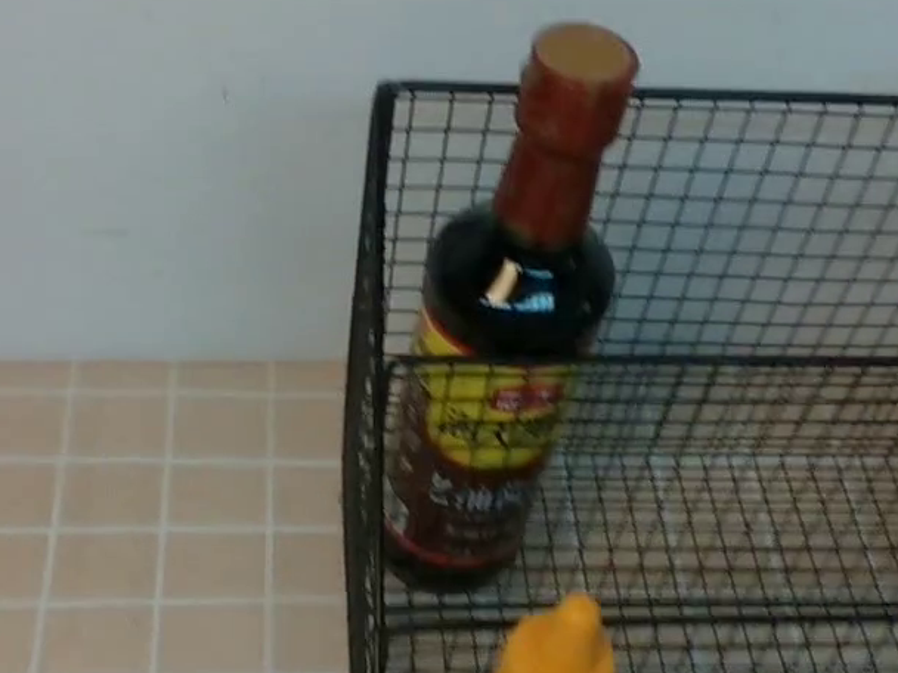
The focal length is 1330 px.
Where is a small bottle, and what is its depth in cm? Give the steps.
Pixel: (516, 278)
Edge pixels: (424, 276), (592, 337)
Span in pixels = √((592 - 424)² + (337 - 276)²) = 179 px
Actual span ≈ 5.9 cm
Distance = focal length · actual span / span in pixels = 1330 · 5.9 / 179 = 43.8 cm
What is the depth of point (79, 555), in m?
0.584
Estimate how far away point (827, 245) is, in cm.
63.9
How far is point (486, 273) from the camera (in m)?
0.426
